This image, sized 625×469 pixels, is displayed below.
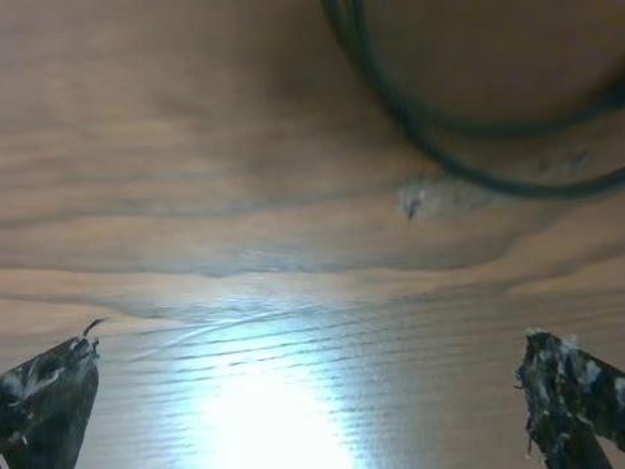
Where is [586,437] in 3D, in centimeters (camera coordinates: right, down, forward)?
(5.0, 3.7, 7.7)

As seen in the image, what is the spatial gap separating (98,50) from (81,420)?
5.93 inches

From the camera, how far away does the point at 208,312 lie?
0.185 meters

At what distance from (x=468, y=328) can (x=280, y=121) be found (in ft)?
0.387

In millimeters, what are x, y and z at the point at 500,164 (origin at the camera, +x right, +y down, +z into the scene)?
(76, -28, 173)

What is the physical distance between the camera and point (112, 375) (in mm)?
191

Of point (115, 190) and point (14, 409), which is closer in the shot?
point (14, 409)

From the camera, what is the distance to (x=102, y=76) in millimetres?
174

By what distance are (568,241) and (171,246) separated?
167 mm

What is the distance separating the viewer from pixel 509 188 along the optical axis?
174 mm

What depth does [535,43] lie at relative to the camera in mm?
166

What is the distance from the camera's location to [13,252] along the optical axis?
0.185m

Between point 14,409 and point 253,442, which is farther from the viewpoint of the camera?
point 253,442

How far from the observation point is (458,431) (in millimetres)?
188

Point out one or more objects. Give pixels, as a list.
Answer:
- glossy black cord (500, 185)

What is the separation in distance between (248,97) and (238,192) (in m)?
0.039

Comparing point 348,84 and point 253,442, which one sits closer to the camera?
point 348,84

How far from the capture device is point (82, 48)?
17.3 centimetres
